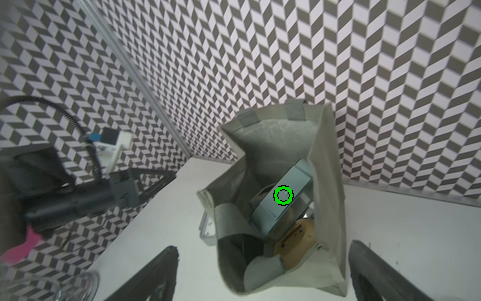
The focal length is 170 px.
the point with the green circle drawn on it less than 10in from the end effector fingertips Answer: Yes
